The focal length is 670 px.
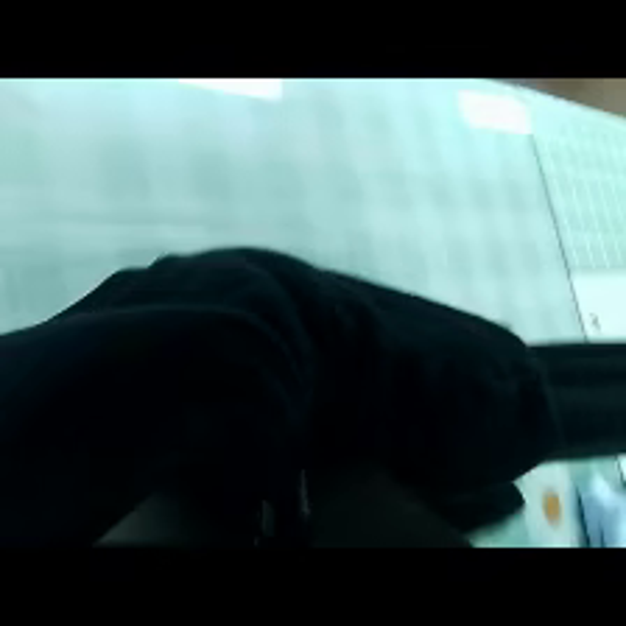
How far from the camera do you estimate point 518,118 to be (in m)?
0.906

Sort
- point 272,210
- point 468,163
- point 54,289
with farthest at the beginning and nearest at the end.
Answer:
point 468,163 > point 272,210 > point 54,289

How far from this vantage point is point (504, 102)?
89.1cm

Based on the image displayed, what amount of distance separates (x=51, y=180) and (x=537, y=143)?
0.709 m

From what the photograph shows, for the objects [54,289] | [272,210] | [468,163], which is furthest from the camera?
[468,163]

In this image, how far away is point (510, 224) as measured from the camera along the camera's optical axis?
82.9cm

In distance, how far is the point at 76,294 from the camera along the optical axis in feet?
1.467

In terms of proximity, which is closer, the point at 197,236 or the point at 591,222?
the point at 197,236

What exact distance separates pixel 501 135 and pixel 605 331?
0.302 metres

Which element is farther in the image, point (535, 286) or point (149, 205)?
point (535, 286)

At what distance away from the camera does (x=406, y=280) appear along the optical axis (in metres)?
0.675

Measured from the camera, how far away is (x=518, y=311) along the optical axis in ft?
2.591

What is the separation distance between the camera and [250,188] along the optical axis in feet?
1.908

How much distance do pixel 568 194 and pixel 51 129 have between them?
2.441ft

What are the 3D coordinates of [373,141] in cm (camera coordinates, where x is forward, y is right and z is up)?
(69.7, 8.4, 19.0)

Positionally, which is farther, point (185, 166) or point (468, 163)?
point (468, 163)

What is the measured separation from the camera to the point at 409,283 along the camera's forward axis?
2.218 ft

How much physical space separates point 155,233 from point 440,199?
36.9cm

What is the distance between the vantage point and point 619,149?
1.102 meters

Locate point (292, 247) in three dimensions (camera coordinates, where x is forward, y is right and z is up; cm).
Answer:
(58.5, 0.0, 6.7)

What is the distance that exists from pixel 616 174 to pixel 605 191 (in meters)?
0.068

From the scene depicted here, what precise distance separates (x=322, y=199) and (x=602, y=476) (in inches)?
19.07

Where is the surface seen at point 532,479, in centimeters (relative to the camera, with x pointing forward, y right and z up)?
(71.2, 25.5, -16.5)
